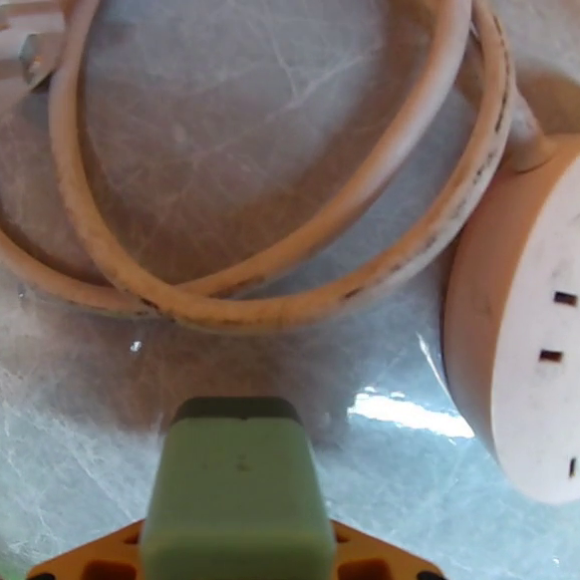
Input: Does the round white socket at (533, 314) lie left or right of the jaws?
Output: right
